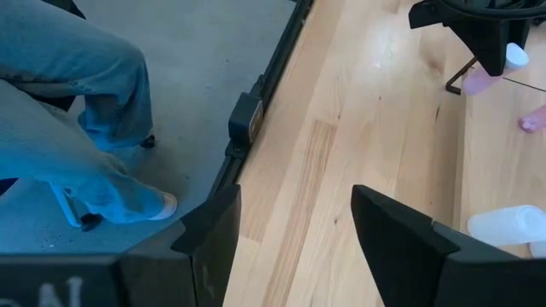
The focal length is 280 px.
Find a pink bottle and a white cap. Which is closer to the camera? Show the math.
Pink bottle: at (479, 80), depth ~ 31.6 cm
White cap: at (516, 55), depth ~ 27.8 cm
Compare the depths: 27.8 < 31.6
Closer: white cap
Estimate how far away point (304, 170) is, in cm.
35.4
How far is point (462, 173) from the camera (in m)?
0.326
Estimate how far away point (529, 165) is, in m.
0.338
